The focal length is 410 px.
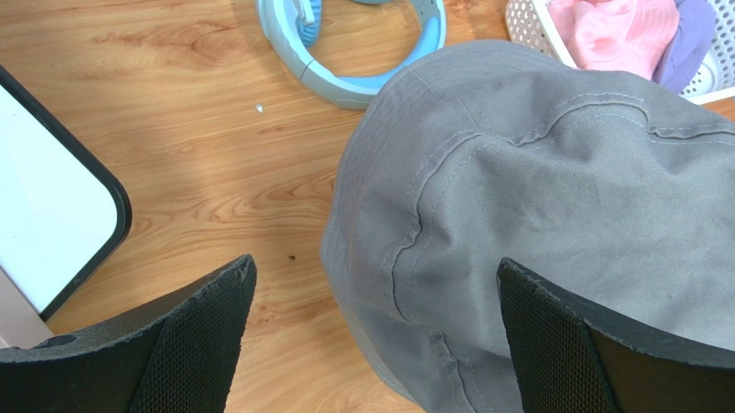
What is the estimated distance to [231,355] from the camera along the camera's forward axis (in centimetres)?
12.5

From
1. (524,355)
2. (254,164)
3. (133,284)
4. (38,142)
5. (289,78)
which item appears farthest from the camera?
(289,78)

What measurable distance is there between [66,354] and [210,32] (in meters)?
0.432

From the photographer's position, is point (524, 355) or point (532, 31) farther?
point (532, 31)

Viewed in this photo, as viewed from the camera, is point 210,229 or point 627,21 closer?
point 210,229

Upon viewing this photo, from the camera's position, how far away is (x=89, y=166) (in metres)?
0.217

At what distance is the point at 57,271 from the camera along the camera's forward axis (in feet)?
0.757

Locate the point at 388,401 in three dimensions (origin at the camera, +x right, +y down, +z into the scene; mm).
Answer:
(19, 176, 365)

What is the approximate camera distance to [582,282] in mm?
147

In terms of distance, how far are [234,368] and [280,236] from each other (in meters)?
0.262

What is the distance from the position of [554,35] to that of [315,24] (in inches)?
9.32

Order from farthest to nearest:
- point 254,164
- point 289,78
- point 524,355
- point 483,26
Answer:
point 483,26
point 289,78
point 254,164
point 524,355

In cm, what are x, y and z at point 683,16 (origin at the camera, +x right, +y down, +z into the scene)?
(40.0, -24.0, 51.1)

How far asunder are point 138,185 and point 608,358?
15.41 inches

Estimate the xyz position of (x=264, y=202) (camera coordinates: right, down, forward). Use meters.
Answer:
(-0.097, -0.004, 0.392)

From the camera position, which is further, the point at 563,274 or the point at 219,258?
the point at 219,258

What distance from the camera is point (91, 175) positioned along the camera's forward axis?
218mm

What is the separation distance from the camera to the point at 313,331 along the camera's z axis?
369 mm

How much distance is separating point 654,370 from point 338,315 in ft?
1.084

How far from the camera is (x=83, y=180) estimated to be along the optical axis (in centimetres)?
21.9

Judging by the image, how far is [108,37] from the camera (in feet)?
1.328

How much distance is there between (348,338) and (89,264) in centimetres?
21.7

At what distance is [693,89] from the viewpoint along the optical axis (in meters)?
0.547
